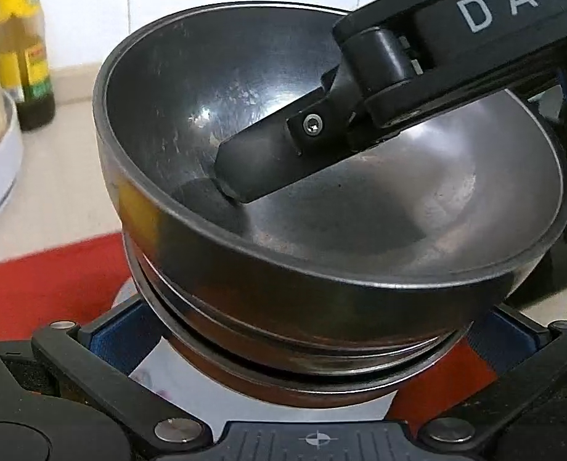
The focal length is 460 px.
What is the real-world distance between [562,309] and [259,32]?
1.048ft

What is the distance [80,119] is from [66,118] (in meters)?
0.02

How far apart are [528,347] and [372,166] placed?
0.09 m

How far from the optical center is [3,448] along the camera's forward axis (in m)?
0.05

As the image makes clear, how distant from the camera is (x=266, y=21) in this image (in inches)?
5.59

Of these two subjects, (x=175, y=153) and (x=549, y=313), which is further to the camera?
(x=549, y=313)

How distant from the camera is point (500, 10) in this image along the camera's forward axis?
71mm

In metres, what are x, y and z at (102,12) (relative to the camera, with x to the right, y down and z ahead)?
(-0.231, -0.265, 0.498)

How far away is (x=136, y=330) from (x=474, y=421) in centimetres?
9.0

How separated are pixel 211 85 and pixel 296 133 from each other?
4.6cm

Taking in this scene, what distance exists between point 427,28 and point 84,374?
9.2 cm

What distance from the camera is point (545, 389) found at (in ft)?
0.23

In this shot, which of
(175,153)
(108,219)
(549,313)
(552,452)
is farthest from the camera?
(108,219)

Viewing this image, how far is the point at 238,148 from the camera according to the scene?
0.384 feet

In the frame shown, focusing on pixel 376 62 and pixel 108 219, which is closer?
pixel 376 62

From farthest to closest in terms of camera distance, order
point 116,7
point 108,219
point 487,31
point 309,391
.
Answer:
point 116,7
point 108,219
point 309,391
point 487,31

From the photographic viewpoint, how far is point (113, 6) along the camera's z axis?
1.633ft

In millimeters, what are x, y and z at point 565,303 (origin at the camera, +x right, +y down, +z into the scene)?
(228, 65, 323)

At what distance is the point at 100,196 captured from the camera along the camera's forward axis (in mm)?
403

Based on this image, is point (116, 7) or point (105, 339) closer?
point (105, 339)

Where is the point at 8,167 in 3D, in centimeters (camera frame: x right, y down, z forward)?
(-25.7, -5.2, 37.2)

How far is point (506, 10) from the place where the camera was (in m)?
0.07

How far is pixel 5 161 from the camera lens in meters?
0.36
